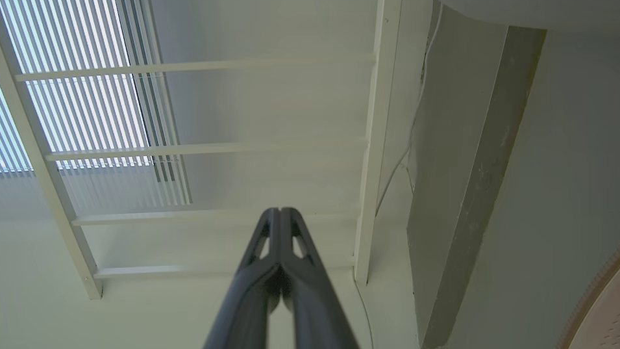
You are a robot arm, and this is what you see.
Input: Distance of the spot at pixel column 352, row 228 from the lens?
Output: 1.026 metres
Input: Which is closer: the spot at pixel column 77, row 50, the spot at pixel column 446, row 320?
Output: The spot at pixel column 77, row 50
Input: Compute the depth of the spot at pixel column 35, row 127 in camera coordinates.
Output: 0.662 metres
Input: Which object, the spot at pixel column 52, row 28 or the spot at pixel column 317, row 93, has more distance to the camera?
Output: The spot at pixel column 317, row 93
